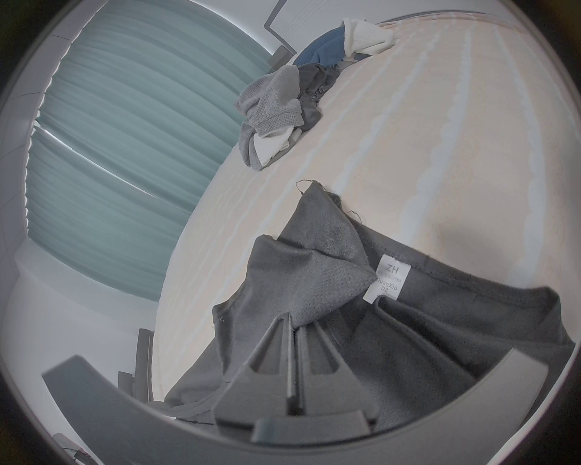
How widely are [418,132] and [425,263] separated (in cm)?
11.6

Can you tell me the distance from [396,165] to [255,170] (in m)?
0.307

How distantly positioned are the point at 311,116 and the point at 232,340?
0.343 m

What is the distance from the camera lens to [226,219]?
350 millimetres

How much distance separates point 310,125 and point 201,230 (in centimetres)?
48.8

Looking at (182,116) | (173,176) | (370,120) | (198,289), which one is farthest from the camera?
(173,176)

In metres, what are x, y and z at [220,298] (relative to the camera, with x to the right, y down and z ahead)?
(-0.108, 0.102, 0.221)

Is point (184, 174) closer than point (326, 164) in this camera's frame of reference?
No

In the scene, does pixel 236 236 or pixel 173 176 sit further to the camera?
pixel 173 176

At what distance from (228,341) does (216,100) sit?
160.7cm

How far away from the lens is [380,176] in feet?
0.381

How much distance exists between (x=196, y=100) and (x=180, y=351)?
1622 millimetres

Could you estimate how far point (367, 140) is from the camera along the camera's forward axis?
0.460ft

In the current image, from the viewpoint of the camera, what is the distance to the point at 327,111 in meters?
0.229

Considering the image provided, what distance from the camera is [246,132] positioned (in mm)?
323

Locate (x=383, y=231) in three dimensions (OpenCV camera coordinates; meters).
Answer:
(0.065, -0.001, 0.099)

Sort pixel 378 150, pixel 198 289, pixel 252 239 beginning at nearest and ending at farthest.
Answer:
pixel 378 150 → pixel 252 239 → pixel 198 289

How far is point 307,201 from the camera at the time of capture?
13.7 cm

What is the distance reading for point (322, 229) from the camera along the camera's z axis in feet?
0.391

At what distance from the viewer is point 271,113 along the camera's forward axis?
21.6 centimetres

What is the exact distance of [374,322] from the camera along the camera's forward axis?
7.4cm

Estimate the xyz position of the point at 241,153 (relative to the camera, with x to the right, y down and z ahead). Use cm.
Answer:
(-12.6, -20.6, 37.0)

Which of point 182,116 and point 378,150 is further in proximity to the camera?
point 182,116
